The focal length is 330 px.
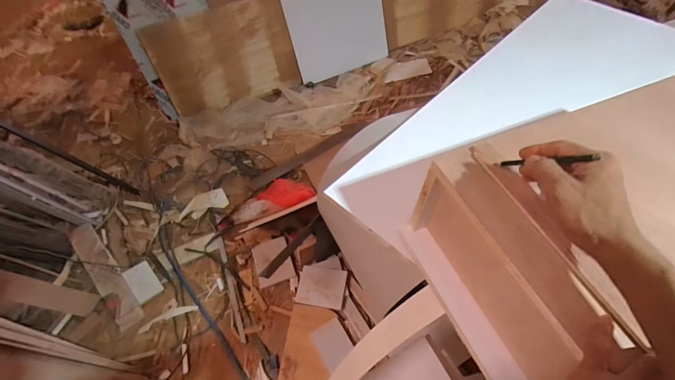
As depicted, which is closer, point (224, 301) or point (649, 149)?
point (649, 149)

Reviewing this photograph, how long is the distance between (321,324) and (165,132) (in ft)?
4.63

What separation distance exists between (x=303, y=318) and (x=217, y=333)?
0.33 metres

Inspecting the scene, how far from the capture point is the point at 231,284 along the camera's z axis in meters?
1.38

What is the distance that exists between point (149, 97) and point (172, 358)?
1.57m

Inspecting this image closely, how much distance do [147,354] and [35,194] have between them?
0.78 metres

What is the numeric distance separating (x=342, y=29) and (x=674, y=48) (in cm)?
157.2

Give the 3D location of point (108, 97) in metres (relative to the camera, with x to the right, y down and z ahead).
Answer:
(-1.420, -0.572, 2.079)

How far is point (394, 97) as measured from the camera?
6.768 feet

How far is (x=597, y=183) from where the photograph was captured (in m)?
0.32

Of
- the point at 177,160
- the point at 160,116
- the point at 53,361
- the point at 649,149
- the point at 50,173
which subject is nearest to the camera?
the point at 649,149

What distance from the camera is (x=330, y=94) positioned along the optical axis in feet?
6.60

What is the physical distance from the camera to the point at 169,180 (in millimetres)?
1688

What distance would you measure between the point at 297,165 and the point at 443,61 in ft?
4.07

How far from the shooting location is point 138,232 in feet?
4.87

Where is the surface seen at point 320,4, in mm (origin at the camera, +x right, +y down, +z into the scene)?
(-101, -1093, 1975)

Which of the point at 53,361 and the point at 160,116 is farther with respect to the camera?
the point at 160,116

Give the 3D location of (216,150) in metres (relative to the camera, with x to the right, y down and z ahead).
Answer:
(-0.642, -0.209, 1.774)

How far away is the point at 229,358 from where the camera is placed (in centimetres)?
122.6

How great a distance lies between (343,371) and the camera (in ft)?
2.50

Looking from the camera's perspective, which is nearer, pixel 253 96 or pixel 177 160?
pixel 177 160

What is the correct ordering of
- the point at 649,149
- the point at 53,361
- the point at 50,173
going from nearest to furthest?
the point at 649,149 < the point at 53,361 < the point at 50,173

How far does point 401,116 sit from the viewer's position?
853 mm
